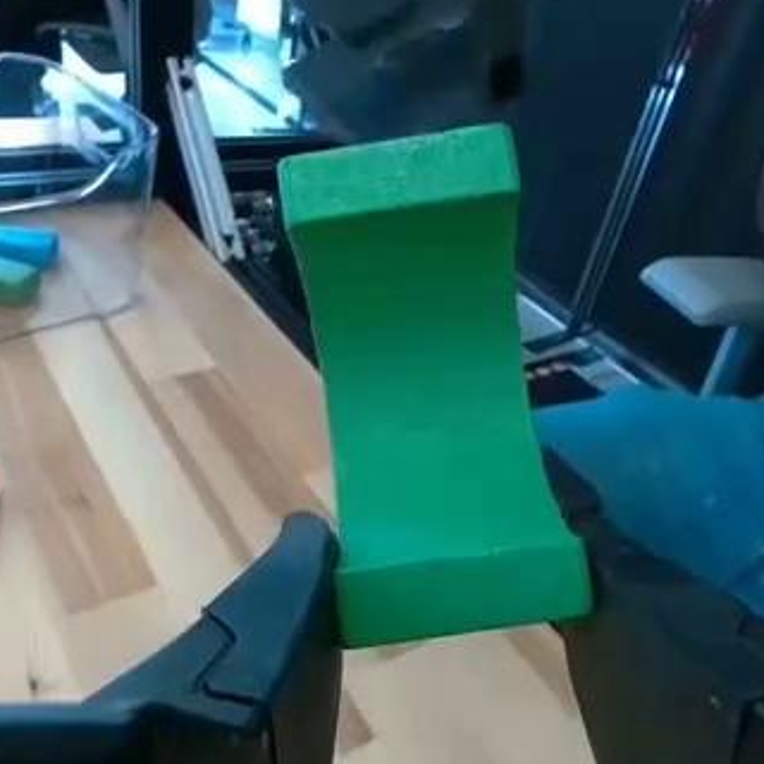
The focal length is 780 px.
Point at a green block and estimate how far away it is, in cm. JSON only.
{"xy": [459, 547], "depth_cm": 9.1}
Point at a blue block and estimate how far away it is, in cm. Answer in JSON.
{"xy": [25, 244], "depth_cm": 40.2}
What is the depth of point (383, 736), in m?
0.281
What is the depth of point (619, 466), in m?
0.644
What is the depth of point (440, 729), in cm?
28.8
